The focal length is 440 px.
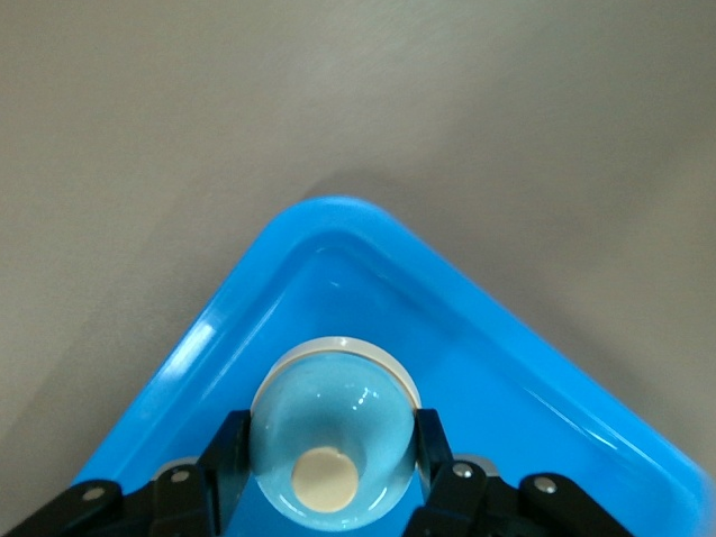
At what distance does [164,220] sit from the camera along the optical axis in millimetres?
204

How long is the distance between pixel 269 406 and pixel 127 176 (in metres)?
0.13

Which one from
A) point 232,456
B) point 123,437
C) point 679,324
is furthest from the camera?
point 679,324

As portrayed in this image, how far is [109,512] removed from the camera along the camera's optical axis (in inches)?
4.00

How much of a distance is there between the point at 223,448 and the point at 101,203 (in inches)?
5.36

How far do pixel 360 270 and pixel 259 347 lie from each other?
63 millimetres

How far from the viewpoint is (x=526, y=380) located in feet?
0.68

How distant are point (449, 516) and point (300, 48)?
18.7 cm

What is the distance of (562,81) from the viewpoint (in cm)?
20.1

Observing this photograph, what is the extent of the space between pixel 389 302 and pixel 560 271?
8.8 cm

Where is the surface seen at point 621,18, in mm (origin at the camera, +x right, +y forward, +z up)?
(120, 197, 115)

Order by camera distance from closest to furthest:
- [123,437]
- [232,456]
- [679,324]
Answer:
[232,456] < [123,437] < [679,324]

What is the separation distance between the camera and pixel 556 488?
3.99 inches

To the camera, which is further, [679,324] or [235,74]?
[679,324]

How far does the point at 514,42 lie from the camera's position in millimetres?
197

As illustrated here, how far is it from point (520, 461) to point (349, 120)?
7.95 inches

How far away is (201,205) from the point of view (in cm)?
20.4

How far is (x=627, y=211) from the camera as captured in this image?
0.21 meters

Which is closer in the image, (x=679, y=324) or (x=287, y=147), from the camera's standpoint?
(x=287, y=147)

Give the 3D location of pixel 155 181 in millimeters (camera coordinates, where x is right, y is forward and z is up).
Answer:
(-93, 201, 40)

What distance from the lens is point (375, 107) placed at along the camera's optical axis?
0.653ft

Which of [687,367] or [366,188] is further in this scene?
[687,367]

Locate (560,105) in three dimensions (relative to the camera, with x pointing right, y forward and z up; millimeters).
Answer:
(95, 203, 77)
